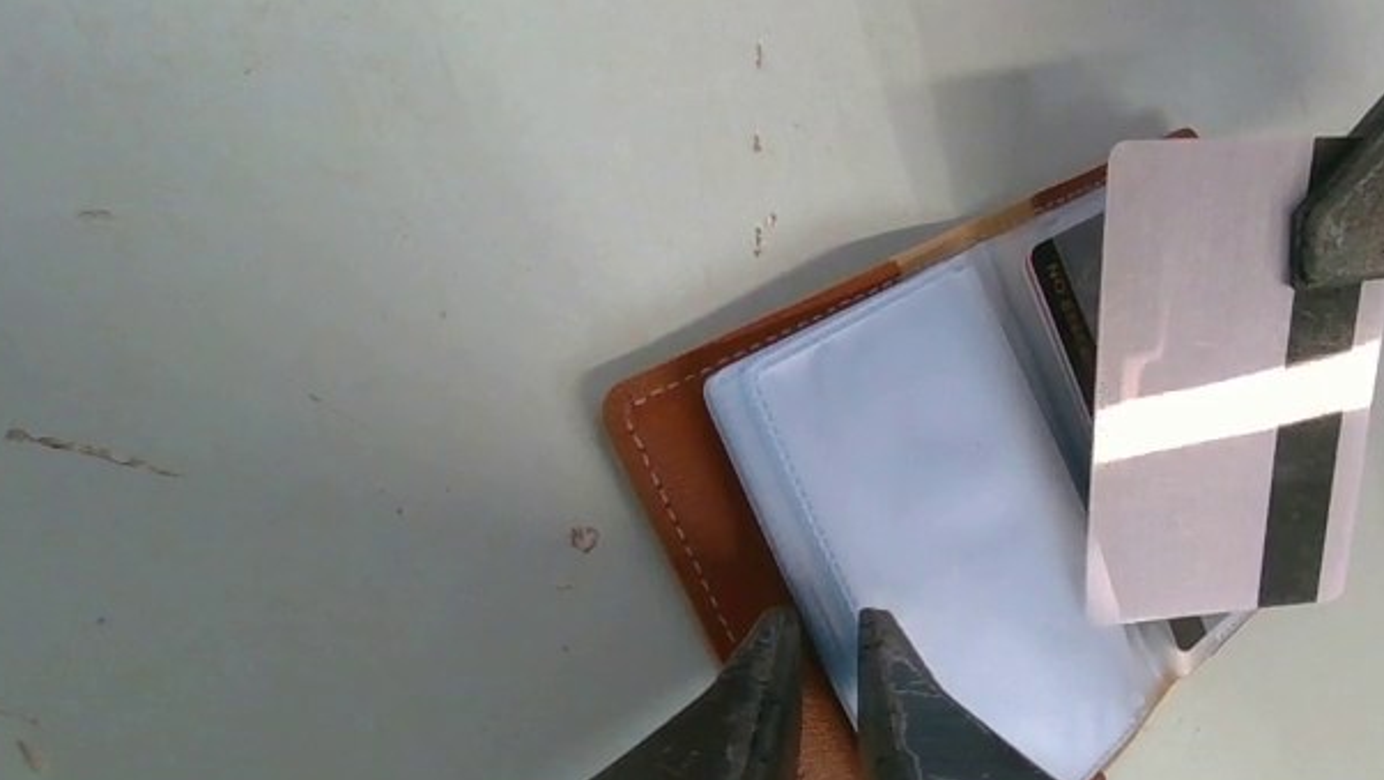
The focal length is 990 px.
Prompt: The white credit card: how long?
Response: 8.5 cm

